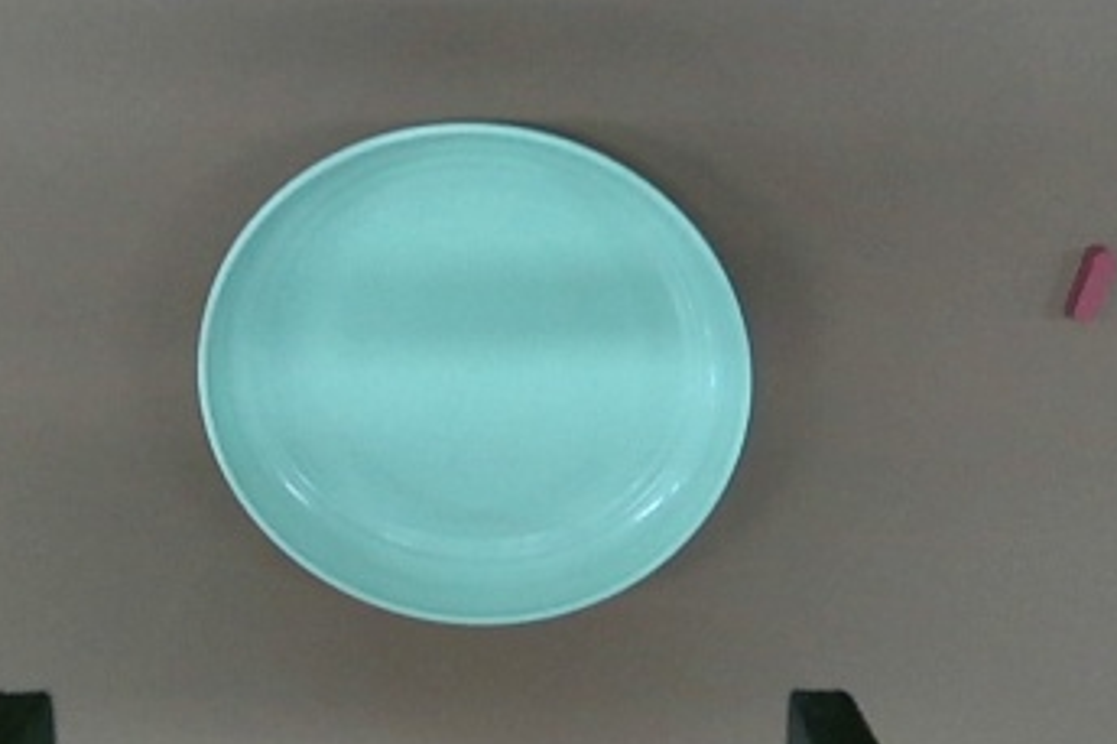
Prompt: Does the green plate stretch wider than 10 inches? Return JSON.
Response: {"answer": false}

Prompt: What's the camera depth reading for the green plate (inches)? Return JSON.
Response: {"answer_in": 18}

